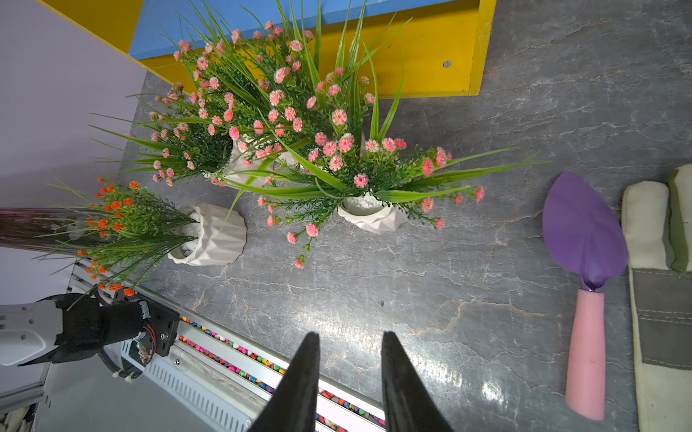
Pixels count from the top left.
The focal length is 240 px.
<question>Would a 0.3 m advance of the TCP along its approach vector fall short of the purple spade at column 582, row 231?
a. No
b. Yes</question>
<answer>a</answer>
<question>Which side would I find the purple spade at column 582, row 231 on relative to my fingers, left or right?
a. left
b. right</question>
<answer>b</answer>
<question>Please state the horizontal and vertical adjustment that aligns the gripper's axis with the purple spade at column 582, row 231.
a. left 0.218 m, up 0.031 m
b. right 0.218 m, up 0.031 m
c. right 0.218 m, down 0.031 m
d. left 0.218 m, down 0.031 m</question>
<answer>c</answer>
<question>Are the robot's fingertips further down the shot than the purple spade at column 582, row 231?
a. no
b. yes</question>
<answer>b</answer>
